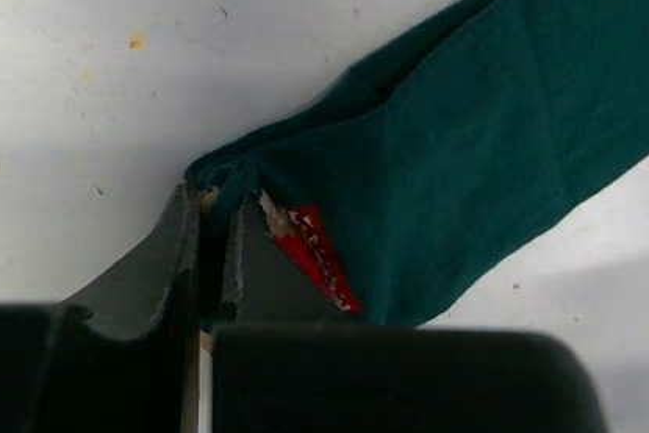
The approach depth from the fingertips to the teal sock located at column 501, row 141 is about 0.032 m.
To grasp the teal sock, the jaws have to slide right.
